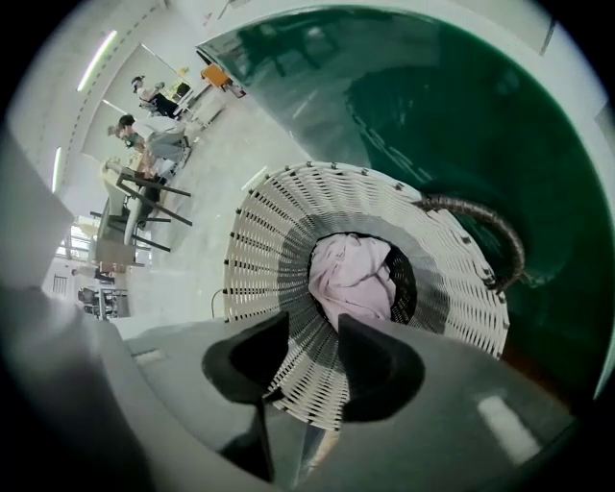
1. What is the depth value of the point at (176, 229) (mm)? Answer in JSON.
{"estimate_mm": 1028}
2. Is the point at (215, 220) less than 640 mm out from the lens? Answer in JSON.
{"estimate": false}
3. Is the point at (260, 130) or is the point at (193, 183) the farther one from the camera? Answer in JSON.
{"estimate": "point at (193, 183)"}
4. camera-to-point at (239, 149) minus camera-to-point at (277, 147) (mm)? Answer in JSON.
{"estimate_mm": 122}
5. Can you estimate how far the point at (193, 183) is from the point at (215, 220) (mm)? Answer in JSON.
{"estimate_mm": 618}
